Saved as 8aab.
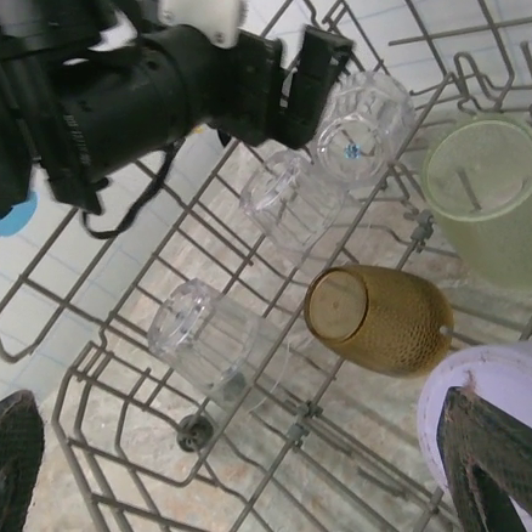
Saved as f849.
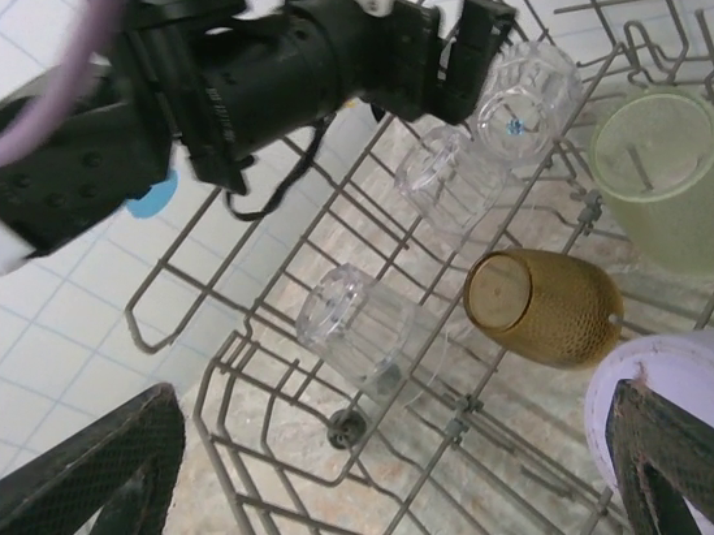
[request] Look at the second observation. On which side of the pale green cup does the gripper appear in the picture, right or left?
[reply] left
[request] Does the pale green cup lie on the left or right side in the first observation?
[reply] right
